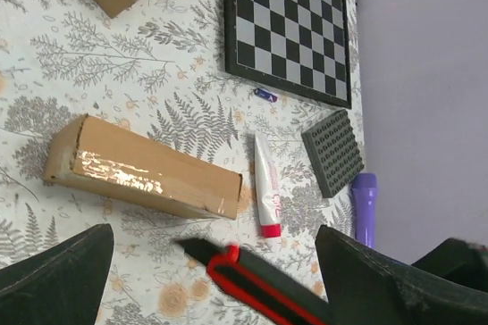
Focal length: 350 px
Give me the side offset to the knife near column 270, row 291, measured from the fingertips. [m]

Maybe 0.032 m to the right.

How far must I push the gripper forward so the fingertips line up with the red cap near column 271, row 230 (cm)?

Something like 20.5 cm.

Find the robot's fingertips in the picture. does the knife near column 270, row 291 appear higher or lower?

In the picture, the knife near column 270, row 291 appears lower than the robot's fingertips.

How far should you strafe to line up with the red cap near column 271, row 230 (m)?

0.078 m to the right, more or less.

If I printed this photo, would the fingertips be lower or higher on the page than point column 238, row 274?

In the photo, the fingertips appear higher than point column 238, row 274.

